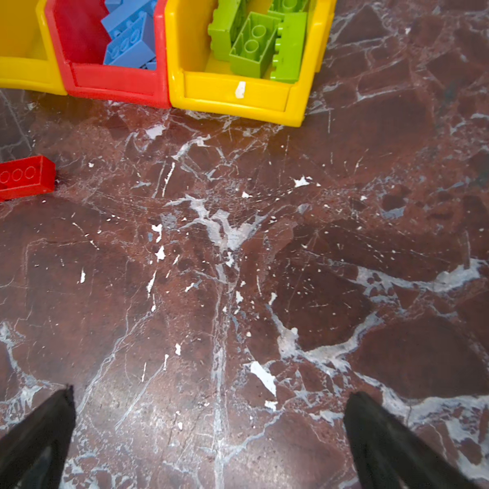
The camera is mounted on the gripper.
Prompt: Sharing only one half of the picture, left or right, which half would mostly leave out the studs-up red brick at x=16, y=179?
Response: right

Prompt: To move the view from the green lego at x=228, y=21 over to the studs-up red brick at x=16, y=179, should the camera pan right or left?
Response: left

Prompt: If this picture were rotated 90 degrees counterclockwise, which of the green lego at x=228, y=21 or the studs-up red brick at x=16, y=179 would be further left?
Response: the green lego

